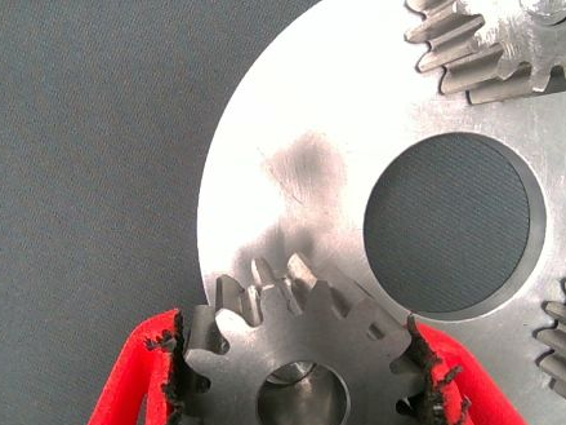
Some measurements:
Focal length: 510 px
- What's the depth to the spot at (39, 106)? Round it.
- 13cm
- What is the distance between the spot at (493, 65) and the spot at (183, 350), measured point to point? Round it.
- 9cm
- how far apart the spot at (125, 8) and the spot at (237, 330)
Round it.
- 10cm
- Find the distance between the spot at (237, 330) and the camera. Round it.
- 8cm
- Give me the range from the camera to the spot at (357, 218). Round it.
- 14cm
- If you stretched a string from the spot at (39, 106) straight to the spot at (187, 393), how long would it be? Round it.
- 9cm
